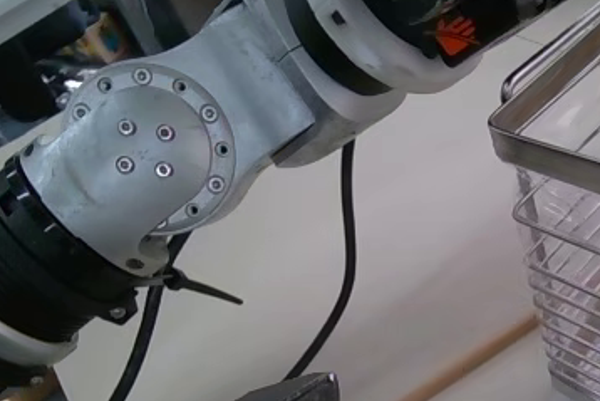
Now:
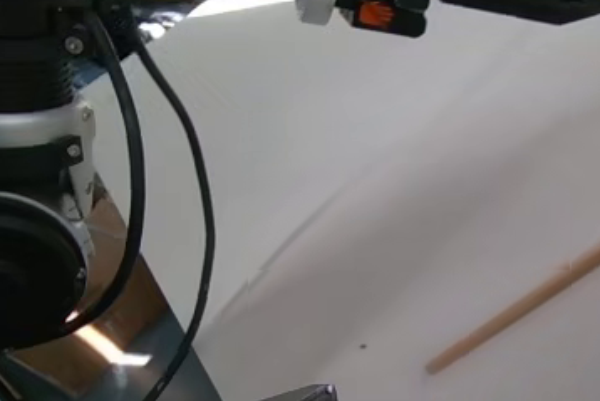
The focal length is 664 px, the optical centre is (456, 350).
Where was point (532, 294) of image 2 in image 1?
[425, 386]
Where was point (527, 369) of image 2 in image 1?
out of view
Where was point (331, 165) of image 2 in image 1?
[239, 246]
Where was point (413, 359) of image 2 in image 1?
out of view
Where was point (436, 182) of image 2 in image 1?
[341, 269]
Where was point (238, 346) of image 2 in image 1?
out of view
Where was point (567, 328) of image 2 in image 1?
out of view
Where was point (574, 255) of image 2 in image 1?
[467, 349]
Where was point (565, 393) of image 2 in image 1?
out of view
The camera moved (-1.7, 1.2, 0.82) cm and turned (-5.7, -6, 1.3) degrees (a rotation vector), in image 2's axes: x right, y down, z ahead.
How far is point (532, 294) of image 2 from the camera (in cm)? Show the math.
Match in image 1: (425, 386)
Lens distortion: small
Corrected for the turn = (425, 386) rotated by (5.7, 6, -1.3) degrees = (495, 320)
Parallax in x = 495 - 532 = -37 px
Pixels from centre = 495 - 456 = 39 px
Depth = (focal length · move right - pixels from centre · move ahead) / parallax = (664 · (-1.7) - 39 · 0.82) / (-37) = (-1128.8 - 31.98) / (-37) = -1160.78 / (-37) = 31.4 cm
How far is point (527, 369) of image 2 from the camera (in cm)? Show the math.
Match in image 1: out of view, so can't triangulate
Estimated depth ≈ 29.0 cm
